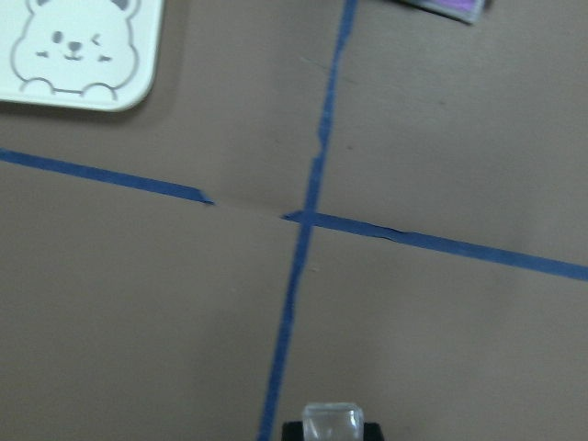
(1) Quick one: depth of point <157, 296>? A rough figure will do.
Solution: 33 centimeters or so.
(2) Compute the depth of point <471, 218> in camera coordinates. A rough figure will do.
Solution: Roughly 30 centimeters.
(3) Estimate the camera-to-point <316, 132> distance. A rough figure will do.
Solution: It's roughly 32 centimeters from the lens.
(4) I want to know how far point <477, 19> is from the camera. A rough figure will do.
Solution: It's roughly 31 centimeters from the lens.
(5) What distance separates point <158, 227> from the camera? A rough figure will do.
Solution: That's 33 centimeters.
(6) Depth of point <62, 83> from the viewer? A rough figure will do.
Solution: I'd estimate 35 centimeters.
